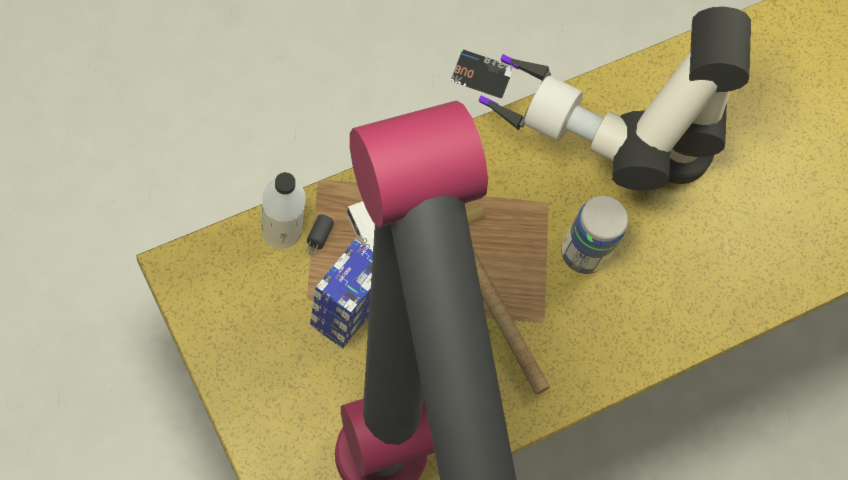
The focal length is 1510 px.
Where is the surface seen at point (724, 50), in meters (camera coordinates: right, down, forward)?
(0.423, -0.267, 2.130)

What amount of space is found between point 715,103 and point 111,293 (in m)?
1.297

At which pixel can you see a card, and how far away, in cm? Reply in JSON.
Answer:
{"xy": [482, 73], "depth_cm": 233.3}

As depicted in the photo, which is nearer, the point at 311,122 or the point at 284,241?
the point at 284,241

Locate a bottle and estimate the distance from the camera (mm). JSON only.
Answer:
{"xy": [282, 211], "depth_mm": 2229}

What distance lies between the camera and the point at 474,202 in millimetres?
2423

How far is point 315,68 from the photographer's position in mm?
3198

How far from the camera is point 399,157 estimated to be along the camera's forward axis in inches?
58.18

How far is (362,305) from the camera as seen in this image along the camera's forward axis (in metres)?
2.199

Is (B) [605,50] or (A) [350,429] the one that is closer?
(A) [350,429]

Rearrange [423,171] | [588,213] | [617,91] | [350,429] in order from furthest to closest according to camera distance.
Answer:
[617,91] → [588,213] → [350,429] → [423,171]

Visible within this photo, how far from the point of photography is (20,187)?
302.2 cm

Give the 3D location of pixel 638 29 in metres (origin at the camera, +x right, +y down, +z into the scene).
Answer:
(0.471, -0.462, 3.327)

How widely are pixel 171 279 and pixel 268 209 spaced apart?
20.5 centimetres

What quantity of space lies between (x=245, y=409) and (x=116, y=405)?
2.318ft

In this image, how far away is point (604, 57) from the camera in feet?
10.795

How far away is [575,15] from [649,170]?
115.6 cm

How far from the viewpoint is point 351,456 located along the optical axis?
221.2 cm

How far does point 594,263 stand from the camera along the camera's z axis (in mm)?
2351
